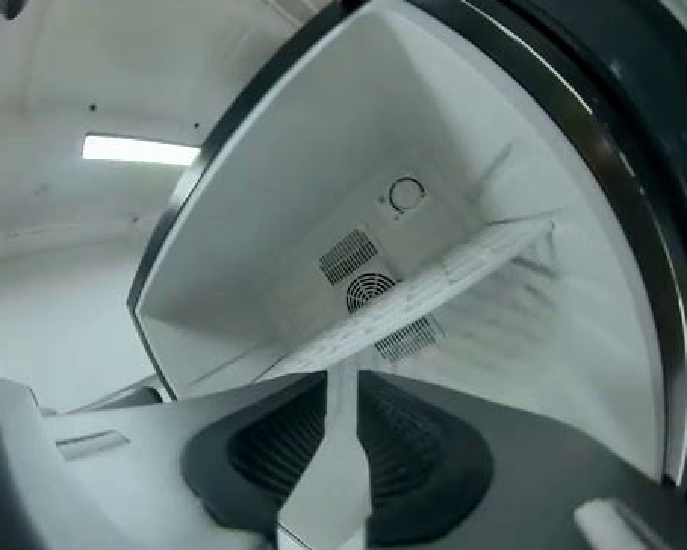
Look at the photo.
Estimate the distance from the camera to point (182, 258). (in inches) Approximately 7.6 in.
How far back is point (188, 381) relative to point (389, 55), as seen by the camera, in inches? Approximately 4.9 in.
Could you estimate how far point (233, 205) is from the camera, in inches? Approximately 7.0 in.
What's the range from the camera to point (348, 270), in inches? Approximately 12.9 in.
I want to know how far point (425, 62) is from the camera. (in inches) Approximately 3.6 in.
Camera-to-point (481, 162) range, in inches? Approximately 5.2 in.
